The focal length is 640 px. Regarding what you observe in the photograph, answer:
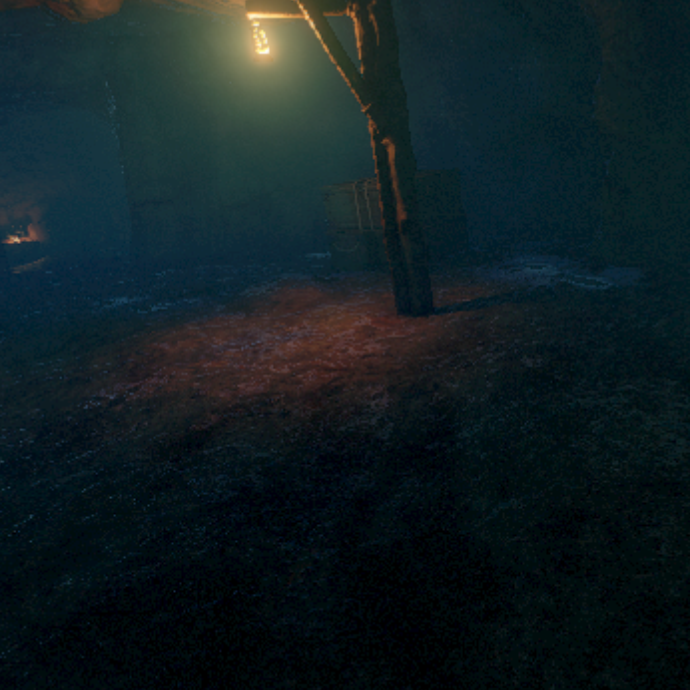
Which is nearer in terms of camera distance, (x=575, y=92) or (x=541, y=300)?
(x=541, y=300)

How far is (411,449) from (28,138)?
23.5 metres

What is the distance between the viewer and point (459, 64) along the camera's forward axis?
1430 cm

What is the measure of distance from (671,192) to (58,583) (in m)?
9.35

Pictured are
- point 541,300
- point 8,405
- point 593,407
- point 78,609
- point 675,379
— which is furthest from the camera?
point 541,300

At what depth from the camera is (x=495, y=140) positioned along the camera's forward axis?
1380 centimetres

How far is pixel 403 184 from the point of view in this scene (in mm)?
8620

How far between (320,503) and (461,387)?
7.03 feet

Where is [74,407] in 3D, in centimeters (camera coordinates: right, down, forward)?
(-287, 70, 766)

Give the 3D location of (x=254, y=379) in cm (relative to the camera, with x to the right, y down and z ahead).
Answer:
(-97, 41, 762)

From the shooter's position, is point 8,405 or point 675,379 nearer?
point 675,379

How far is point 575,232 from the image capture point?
1271 centimetres

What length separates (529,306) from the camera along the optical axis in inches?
341

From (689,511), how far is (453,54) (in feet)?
42.5

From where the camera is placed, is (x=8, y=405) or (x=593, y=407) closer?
(x=593, y=407)

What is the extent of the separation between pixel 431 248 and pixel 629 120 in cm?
422

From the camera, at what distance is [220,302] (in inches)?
489

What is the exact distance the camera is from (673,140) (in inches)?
369

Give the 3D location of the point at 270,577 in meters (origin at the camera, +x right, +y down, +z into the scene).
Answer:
(-0.43, 1.45, 4.09)

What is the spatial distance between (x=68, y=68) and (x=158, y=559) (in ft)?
46.7

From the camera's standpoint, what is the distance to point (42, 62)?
15.4m

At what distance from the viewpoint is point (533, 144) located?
1332 centimetres

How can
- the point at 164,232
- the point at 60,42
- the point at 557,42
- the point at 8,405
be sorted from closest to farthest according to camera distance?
the point at 8,405 → the point at 557,42 → the point at 60,42 → the point at 164,232
